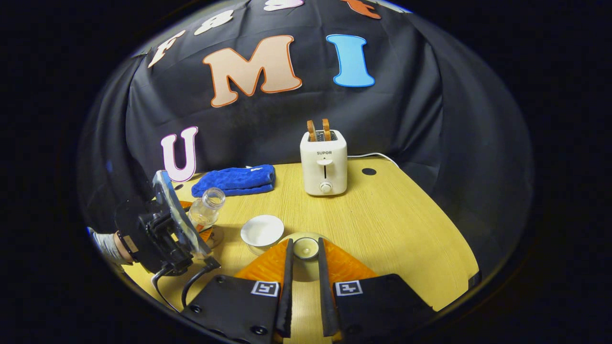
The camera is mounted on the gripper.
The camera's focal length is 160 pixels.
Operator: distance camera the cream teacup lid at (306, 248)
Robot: 12.7cm.
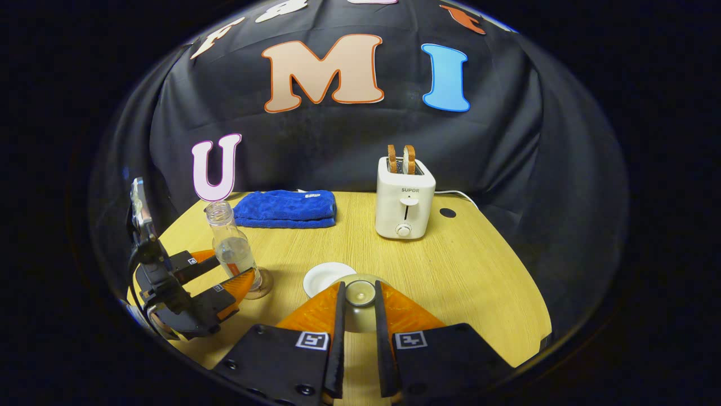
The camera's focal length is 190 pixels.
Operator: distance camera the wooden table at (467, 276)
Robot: 29.8cm.
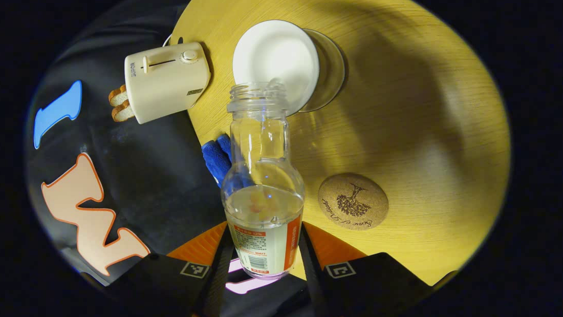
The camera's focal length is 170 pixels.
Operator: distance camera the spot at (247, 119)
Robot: 8.7cm.
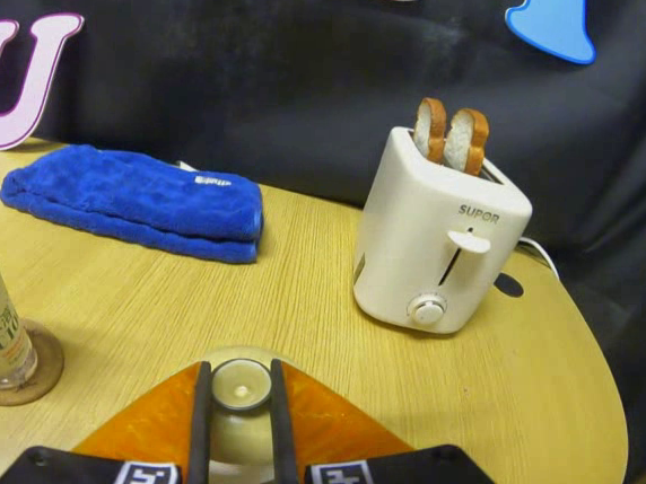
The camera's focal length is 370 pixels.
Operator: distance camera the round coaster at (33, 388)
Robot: 16.8cm.
